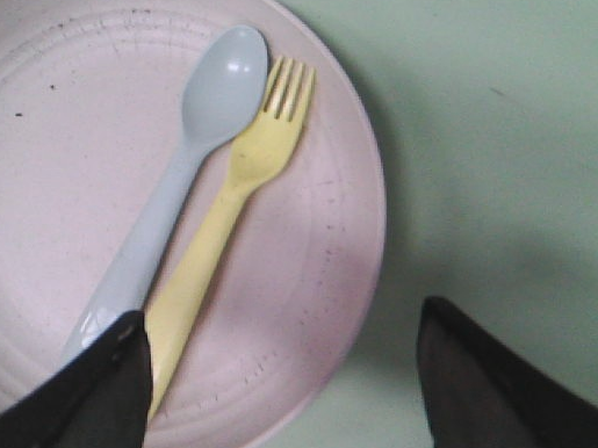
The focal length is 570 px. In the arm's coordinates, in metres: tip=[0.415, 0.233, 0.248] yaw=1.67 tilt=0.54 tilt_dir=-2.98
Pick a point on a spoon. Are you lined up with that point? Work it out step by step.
Spoon: pixel (222, 95)
Spot straight below the gripper: (304, 323)
Gap right in the image ≈ -0.033 m
Gap up in the image ≈ 0.097 m
Image right, in the arm's axes = (cos(yaw), sin(yaw)) = (cos(1.67), sin(1.67)) = (-0.099, 0.995)
Image up, in the arm's axes = (-sin(yaw), cos(yaw)) = (-0.995, -0.099)
Move = gap right * image right + gap up * image up = -0.033 * (-0.099, 0.995) + 0.097 * (-0.995, -0.099) = (-0.093, -0.042) m
Goal = tip + move = (0.415, 0.233) + (-0.093, -0.042) = (0.322, 0.191) m
Distance to move = sqrt((-0.093)^2 + (-0.042)^2) = 0.102 m
Lined up (within 0.02 m)? 0.102 >= 0.02, so no
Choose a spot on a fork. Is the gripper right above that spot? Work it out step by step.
Fork: pixel (264, 147)
Spot straight below the gripper: (304, 323)
Gap right in the image ≈ -0.015 m
Gap up in the image ≈ 0.073 m
Image right, in the arm's axes = (cos(yaw), sin(yaw)) = (cos(1.67), sin(1.67)) = (-0.099, 0.995)
Image up, in the arm's axes = (-sin(yaw), cos(yaw)) = (-0.995, -0.099)
Move = gap right * image right + gap up * image up = -0.015 * (-0.099, 0.995) + 0.073 * (-0.995, -0.099) = (-0.071, -0.022) m
Goal = tip + move = (0.415, 0.233) + (-0.071, -0.022) = (0.344, 0.211) m
Distance to move = sqrt((-0.071)^2 + (-0.022)^2) = 0.074 m
Lined up (within 0.02 m)? 0.074 >= 0.02, so no
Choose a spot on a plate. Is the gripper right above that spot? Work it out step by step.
Plate: pixel (47, 94)
Spot straight below the gripper: (304, 323)
Gap right in the image ≈ -0.110 m
Gap up in the image ≈ 0.100 m
Image right, in the arm's axes = (cos(yaw), sin(yaw)) = (cos(1.67), sin(1.67)) = (-0.099, 0.995)
Image up, in the arm's axes = (-sin(yaw), cos(yaw)) = (-0.995, -0.099)
Move = gap right * image right + gap up * image up = -0.110 * (-0.099, 0.995) + 0.100 * (-0.995, -0.099) = (-0.089, -0.119) m
Goal = tip + move = (0.415, 0.233) + (-0.089, -0.119) = (0.326, 0.114) m
Distance to move = sqrt((-0.089)^2 + (-0.119)^2) = 0.149 m
Lined up (within 0.02 m)? 0.149 >= 0.02, so no
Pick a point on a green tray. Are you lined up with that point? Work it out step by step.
Green tray: pixel (496, 55)
Spot straight below the gripper: (304, 323)
Gap right in the image ≈ 0.090 m
Gap up in the image ≈ 0.117 m
Image right, in the arm's axes = (cos(yaw), sin(yaw)) = (cos(1.67), sin(1.67)) = (-0.099, 0.995)
Image up, in the arm's axes = (-sin(yaw), cos(yaw)) = (-0.995, -0.099)
Move = gap right * image right + gap up * image up = 0.090 * (-0.099, 0.995) + 0.117 * (-0.995, -0.099) = (-0.125, 0.078) m
Goal = tip + move = (0.415, 0.233) + (-0.125, 0.078) = (0.290, 0.311) m
Distance to move = sqrt((-0.125)^2 + 0.078^2) = 0.147 m
Lined up (within 0.02 m)? 0.147 >= 0.02, so no
